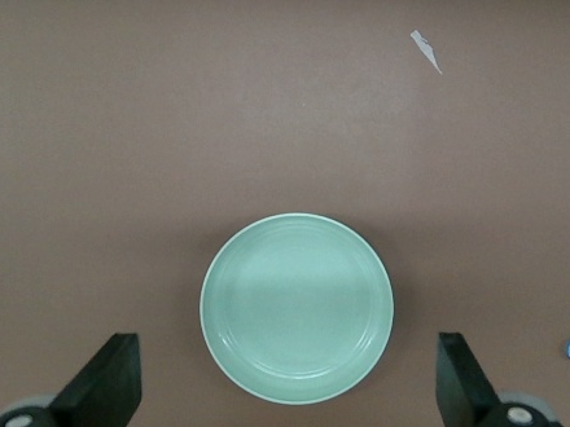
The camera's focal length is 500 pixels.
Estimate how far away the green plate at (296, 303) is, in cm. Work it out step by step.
True size ≈ 19.9 cm
Edges: (201, 308), (393, 308)
Size in pixels = 393 - 201 = 192 px
Distance = focal length · true size / size in pixels = 500 · 19.9 / 192 = 51.8 cm
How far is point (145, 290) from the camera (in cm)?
54.2
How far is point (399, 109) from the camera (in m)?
0.54
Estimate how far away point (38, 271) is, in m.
0.54
